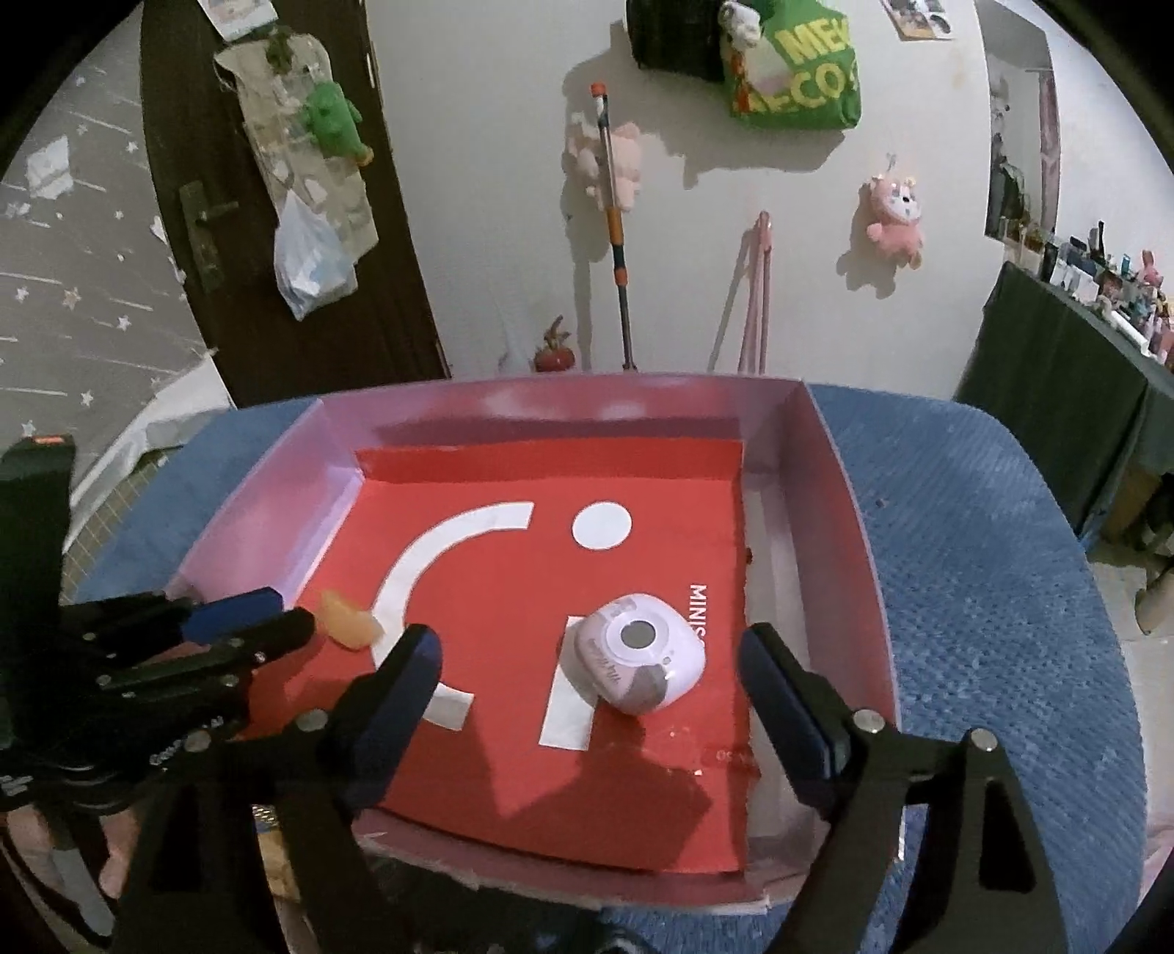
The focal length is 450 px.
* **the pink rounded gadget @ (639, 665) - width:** 0.045 metres
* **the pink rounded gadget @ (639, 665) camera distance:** 0.163 metres
